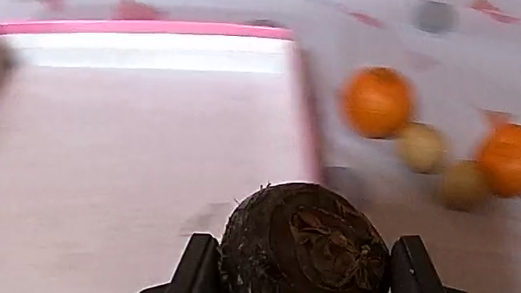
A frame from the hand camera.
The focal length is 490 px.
Q1. Confirm or deny: the small orange at column 376, row 98 is wider than 50 mm. Yes or no?
A1. no

Q2. Who is nearer to the camera, the dark round fruit at column 305, row 271 or the small orange at column 376, row 98?
A2. dark round fruit

Q3. How far does the pink tray lie from the point of view of this shot (mm)? Number only.
A3. 215

